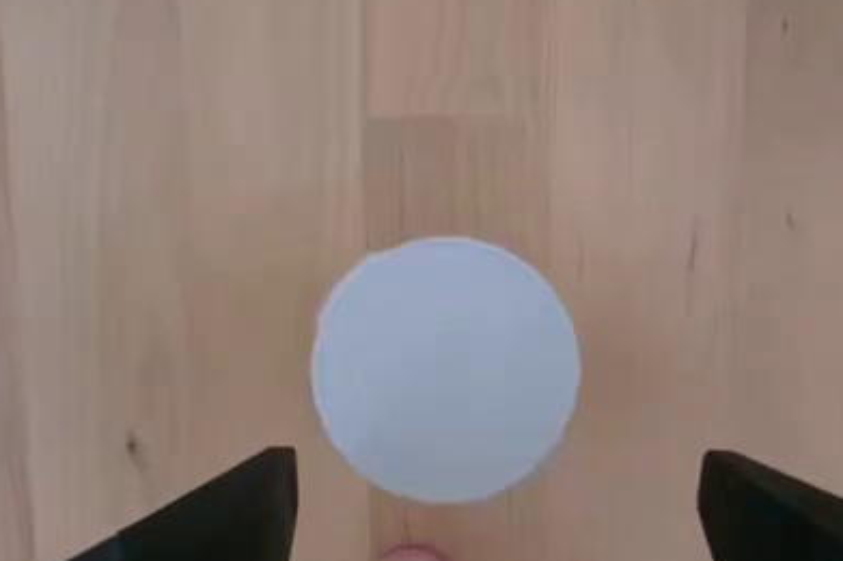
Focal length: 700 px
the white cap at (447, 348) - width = 4 centimetres
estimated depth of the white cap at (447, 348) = 11 centimetres
